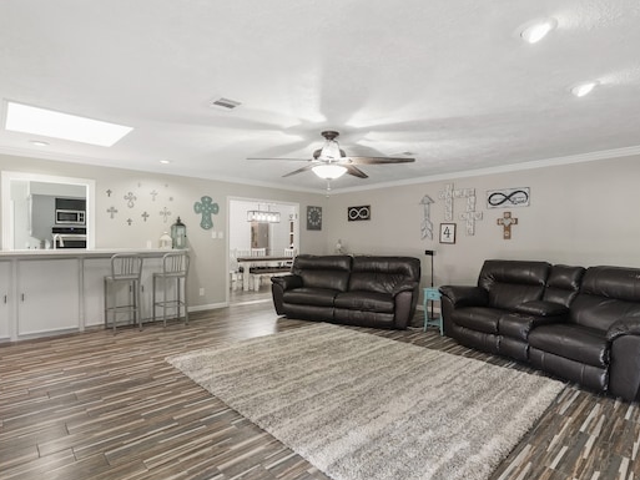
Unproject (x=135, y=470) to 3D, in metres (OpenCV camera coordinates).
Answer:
(-1.04, 1.30, 1.92)

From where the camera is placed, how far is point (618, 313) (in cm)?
352

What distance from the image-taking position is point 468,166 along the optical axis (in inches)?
212

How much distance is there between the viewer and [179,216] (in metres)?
5.78

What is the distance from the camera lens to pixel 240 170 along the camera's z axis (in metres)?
5.74

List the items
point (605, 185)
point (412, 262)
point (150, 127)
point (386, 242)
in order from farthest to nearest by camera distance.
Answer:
point (386, 242) → point (412, 262) → point (605, 185) → point (150, 127)

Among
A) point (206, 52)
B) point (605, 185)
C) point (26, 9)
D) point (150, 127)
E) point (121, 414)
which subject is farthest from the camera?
point (605, 185)

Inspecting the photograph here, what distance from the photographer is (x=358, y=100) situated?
2.84 metres

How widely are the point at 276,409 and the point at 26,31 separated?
9.28 ft

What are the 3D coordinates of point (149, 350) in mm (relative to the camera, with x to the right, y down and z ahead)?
(-1975, 1285, 3950)

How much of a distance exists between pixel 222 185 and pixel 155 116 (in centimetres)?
313

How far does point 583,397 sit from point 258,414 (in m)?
2.67

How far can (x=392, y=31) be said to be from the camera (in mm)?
1914

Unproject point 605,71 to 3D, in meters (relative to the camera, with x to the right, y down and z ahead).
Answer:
(1.90, -1.12, 2.39)

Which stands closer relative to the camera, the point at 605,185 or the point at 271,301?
the point at 605,185

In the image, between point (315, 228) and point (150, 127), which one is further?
point (315, 228)

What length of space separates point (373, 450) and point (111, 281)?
4274 mm

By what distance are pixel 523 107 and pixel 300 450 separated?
10.5ft

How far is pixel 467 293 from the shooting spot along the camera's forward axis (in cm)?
450

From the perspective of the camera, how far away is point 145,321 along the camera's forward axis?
525cm

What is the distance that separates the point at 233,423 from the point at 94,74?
2.61 m

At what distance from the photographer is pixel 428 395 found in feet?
9.49

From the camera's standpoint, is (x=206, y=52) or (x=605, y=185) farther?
(x=605, y=185)
